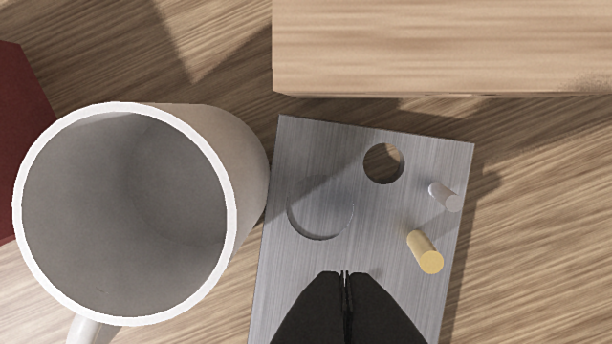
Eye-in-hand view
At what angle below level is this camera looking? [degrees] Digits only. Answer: 83
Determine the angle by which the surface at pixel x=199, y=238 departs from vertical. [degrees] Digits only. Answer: 90
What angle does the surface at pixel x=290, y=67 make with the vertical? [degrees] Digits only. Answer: 90
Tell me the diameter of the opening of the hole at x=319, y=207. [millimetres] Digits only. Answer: 31
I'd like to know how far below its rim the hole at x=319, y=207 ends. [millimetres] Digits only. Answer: 3
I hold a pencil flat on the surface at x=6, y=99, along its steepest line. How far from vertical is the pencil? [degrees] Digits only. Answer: 0
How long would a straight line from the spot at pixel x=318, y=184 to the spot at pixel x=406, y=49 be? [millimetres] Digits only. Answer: 106
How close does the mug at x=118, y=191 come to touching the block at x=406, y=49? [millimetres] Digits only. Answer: 27
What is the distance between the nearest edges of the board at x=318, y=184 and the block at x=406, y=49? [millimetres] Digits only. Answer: 8
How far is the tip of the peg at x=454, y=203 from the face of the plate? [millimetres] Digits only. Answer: 36
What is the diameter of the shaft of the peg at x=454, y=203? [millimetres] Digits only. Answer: 7
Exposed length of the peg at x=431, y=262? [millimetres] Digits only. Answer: 36
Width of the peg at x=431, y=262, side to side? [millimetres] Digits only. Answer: 9
